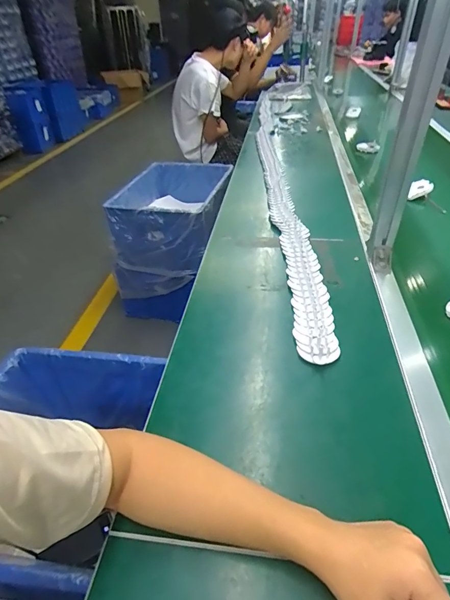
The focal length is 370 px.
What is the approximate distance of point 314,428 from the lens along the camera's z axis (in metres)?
0.482

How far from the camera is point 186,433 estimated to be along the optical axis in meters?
0.472

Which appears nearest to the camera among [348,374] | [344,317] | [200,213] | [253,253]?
[348,374]

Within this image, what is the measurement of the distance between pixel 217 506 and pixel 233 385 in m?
0.198

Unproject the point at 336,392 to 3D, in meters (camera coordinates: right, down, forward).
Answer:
(0.161, 0.133, 0.530)

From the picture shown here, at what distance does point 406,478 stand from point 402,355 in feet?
0.668

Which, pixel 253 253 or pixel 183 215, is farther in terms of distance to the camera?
pixel 183 215

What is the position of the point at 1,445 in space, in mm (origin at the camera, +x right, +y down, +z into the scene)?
(-144, 94, 238)

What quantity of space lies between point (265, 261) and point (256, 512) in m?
0.543

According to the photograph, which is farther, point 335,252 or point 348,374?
point 335,252

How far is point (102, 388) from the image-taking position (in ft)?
2.762

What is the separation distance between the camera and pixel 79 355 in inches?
32.16

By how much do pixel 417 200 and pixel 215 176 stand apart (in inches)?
39.45

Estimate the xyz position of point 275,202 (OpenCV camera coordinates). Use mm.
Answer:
(139, -267, 1008)

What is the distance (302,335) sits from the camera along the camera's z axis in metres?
0.597

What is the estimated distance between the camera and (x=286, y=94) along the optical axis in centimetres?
218.5

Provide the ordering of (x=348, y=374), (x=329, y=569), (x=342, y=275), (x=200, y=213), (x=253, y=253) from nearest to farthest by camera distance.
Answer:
(x=329, y=569) < (x=348, y=374) < (x=342, y=275) < (x=253, y=253) < (x=200, y=213)

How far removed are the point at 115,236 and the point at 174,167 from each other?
20.35 inches

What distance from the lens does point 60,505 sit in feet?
0.950

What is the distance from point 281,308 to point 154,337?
113.1cm

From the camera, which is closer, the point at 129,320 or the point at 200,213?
the point at 200,213

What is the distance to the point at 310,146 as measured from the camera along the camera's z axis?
1485mm

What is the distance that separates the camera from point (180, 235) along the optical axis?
4.738 feet
